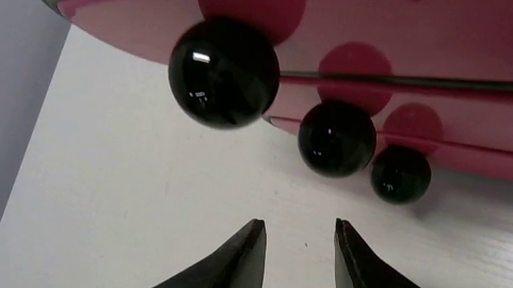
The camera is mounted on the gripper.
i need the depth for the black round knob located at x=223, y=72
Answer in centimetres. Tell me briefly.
The black round knob located at x=223, y=72 has a depth from the camera of 10.7 cm.

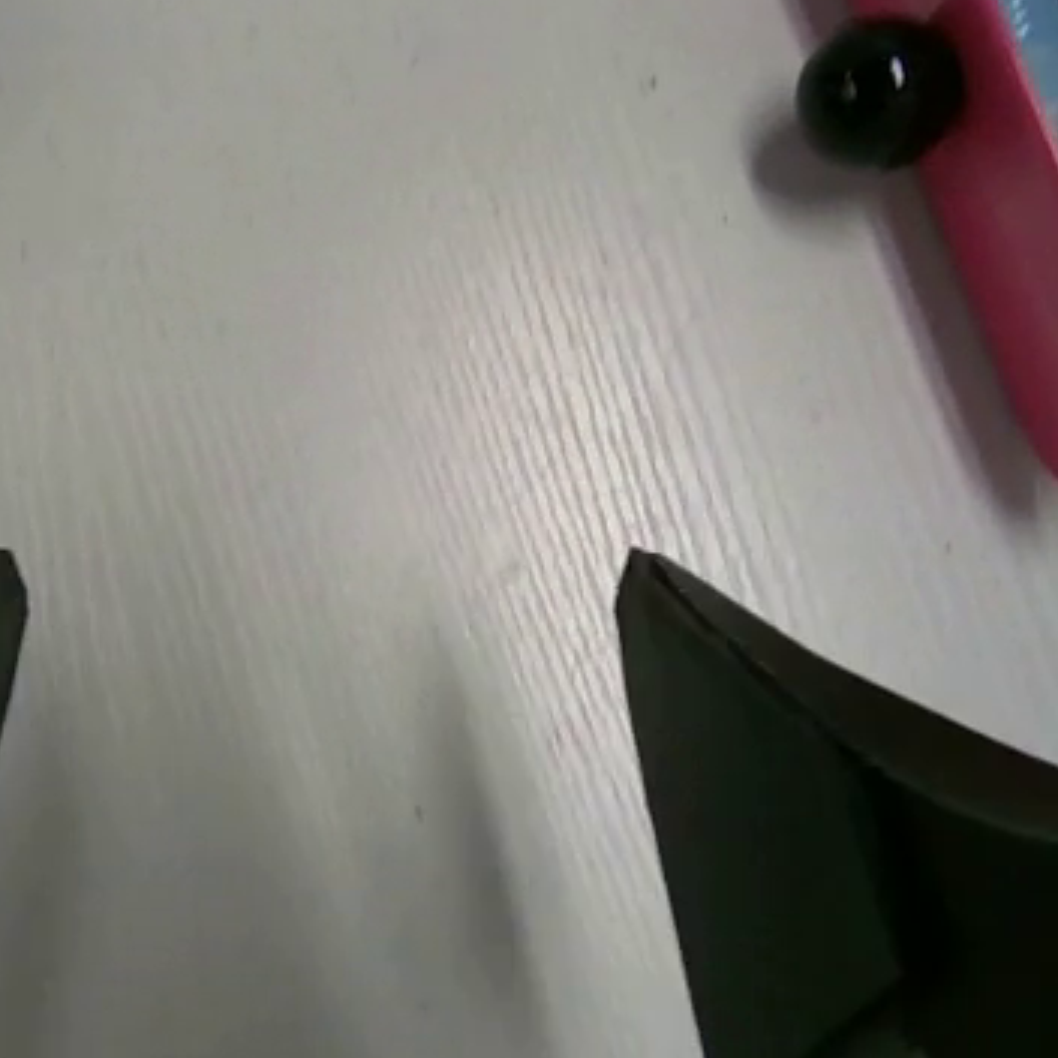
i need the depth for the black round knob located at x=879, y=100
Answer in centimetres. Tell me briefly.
The black round knob located at x=879, y=100 has a depth from the camera of 22.4 cm.

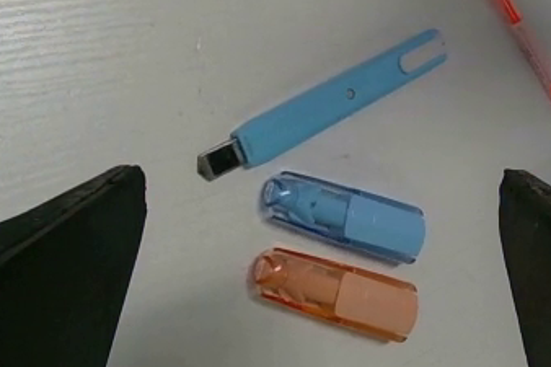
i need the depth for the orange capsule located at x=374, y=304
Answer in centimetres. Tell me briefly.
The orange capsule located at x=374, y=304 has a depth from the camera of 27.5 cm.

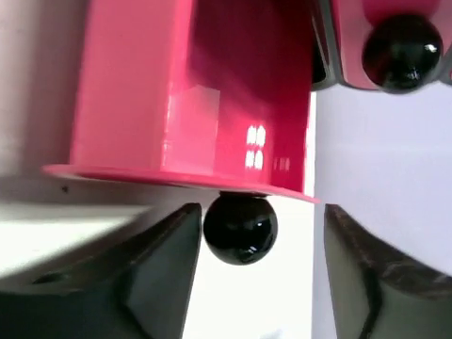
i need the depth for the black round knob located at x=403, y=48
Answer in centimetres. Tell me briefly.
The black round knob located at x=403, y=48 has a depth from the camera of 13.7 cm.

